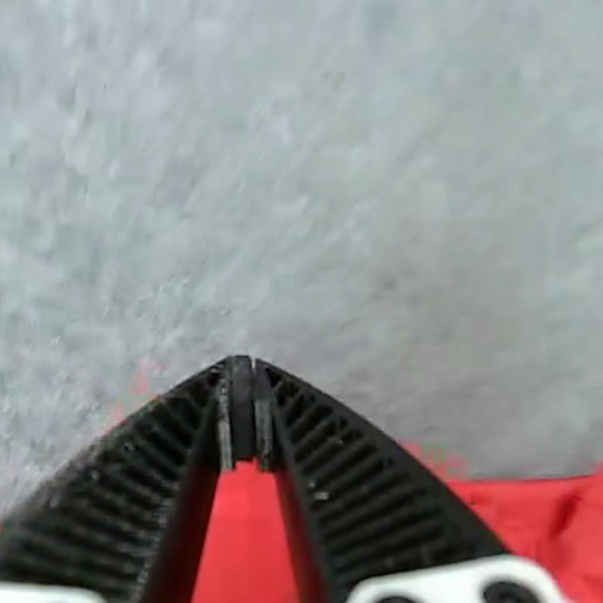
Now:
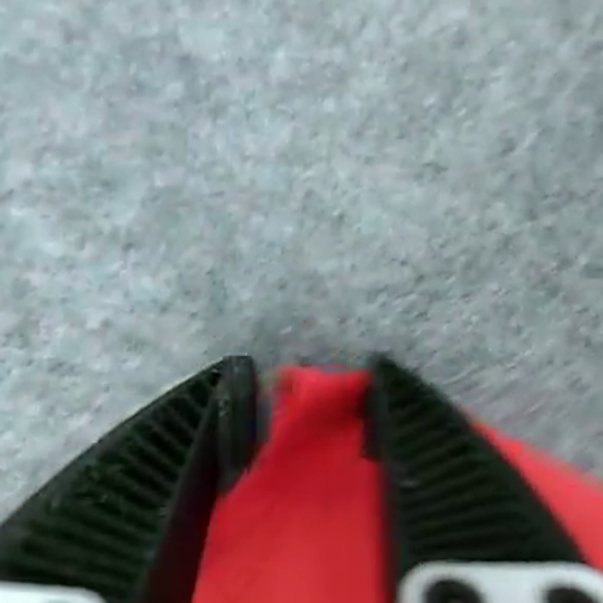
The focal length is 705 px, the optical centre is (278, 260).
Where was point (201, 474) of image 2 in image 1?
on the gripper
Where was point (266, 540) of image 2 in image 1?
hidden
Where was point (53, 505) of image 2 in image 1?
on the gripper
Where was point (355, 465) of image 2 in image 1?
hidden
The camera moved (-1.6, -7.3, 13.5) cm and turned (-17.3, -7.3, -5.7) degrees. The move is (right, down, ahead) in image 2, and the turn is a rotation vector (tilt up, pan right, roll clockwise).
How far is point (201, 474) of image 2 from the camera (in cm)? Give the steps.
Match in image 1: it moves with the camera, so can't triangulate
Depth by eye ≈ 10.8 cm
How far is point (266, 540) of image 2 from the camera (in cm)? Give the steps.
Match in image 1: hidden, so can't triangulate
Depth by eye ≈ 13.4 cm
